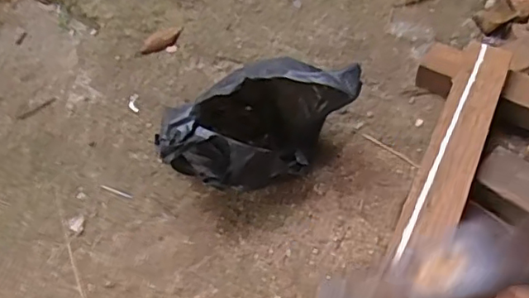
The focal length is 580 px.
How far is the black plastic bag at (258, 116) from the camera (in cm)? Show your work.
Edge pixels: (159, 156), (362, 82)
True size ≈ 25.3 cm
Size in the image = sqrt((362 - 159)^2 + (156 - 82)^2) = 216 px
Depth = focal length * true size / size in the image = 580 * 25.3 / 216 = 67.9 cm
